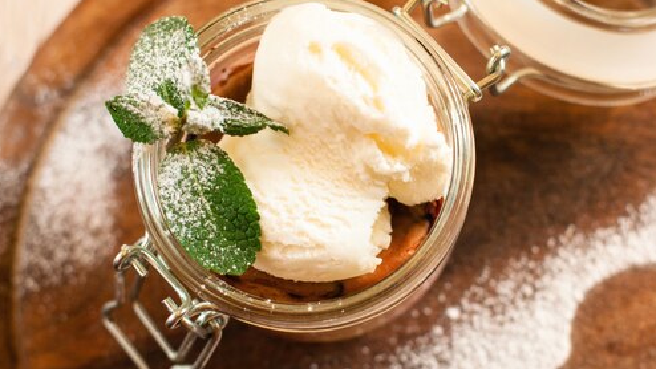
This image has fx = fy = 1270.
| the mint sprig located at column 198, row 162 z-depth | 29.0 cm |
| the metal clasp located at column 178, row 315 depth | 30.1 cm |
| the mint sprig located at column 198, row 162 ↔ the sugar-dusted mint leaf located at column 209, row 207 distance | 1.1 cm |
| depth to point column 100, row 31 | 36.6 cm |
